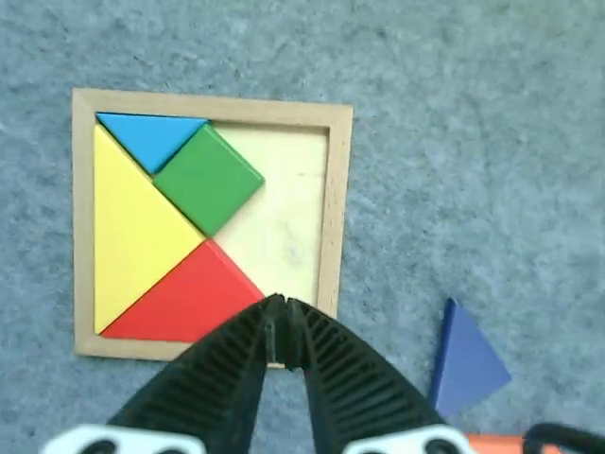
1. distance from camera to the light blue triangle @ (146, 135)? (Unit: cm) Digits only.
19.1
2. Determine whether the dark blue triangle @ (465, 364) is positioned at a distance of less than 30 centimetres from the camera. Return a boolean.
True
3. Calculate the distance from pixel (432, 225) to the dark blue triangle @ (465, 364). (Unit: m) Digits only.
0.066
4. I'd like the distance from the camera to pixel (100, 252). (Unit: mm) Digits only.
197
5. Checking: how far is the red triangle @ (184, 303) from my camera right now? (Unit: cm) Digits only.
19.7
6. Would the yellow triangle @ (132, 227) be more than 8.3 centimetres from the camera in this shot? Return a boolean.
True
